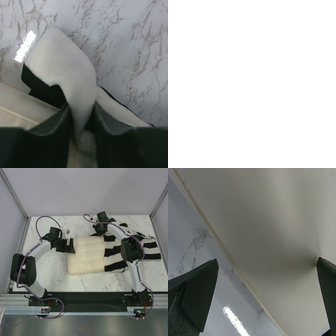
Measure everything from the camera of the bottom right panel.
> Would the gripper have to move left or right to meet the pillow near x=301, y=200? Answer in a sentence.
In the photo, the pillow near x=301, y=200 is found to the right of the gripper.
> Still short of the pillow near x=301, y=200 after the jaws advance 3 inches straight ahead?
no
